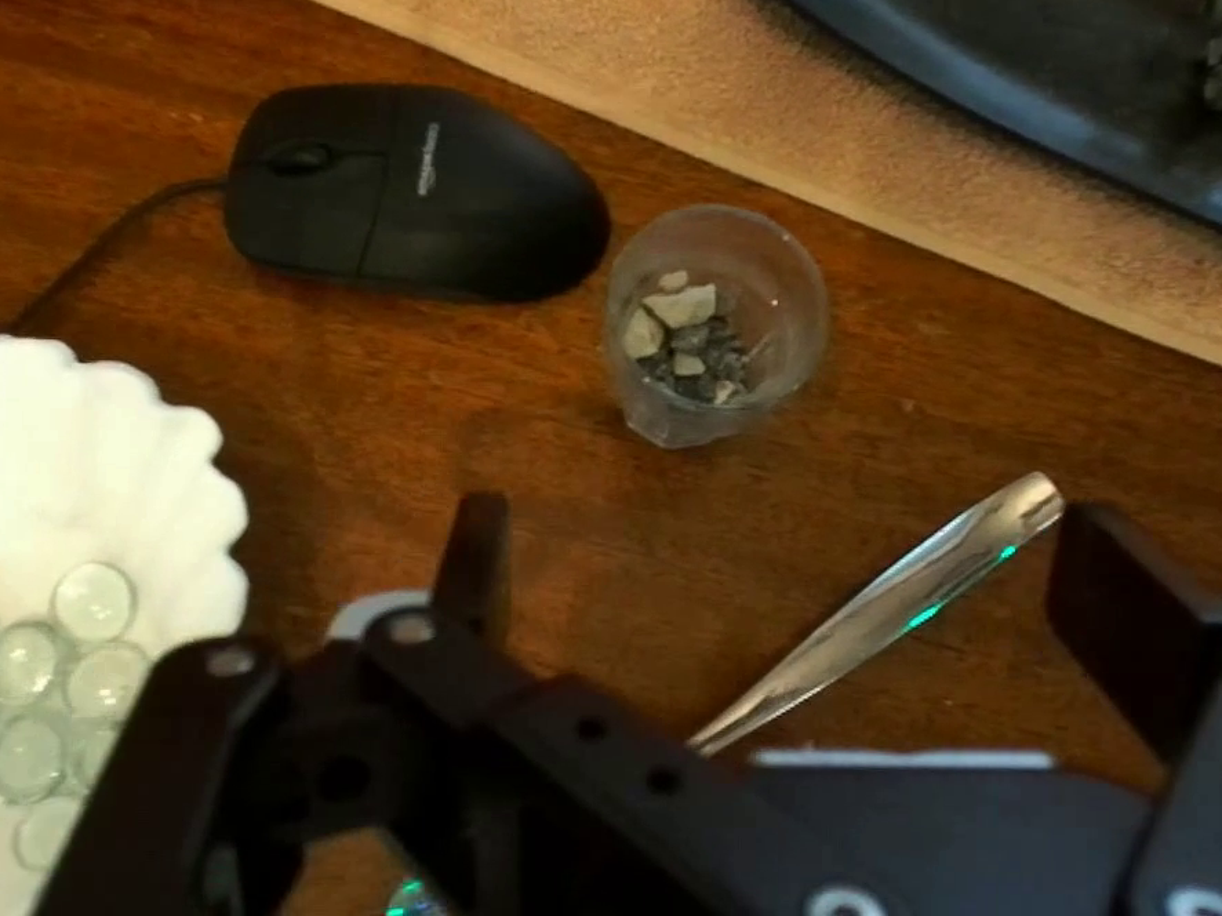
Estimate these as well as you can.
**Dragging the black curved tray at (1036,17) to the right in the image: away from the centre or toward the centre?
A. away from the centre
B. toward the centre**
A

**Does dragging the black mouse leftward take it away from the middle of the image?
A. yes
B. no**
A

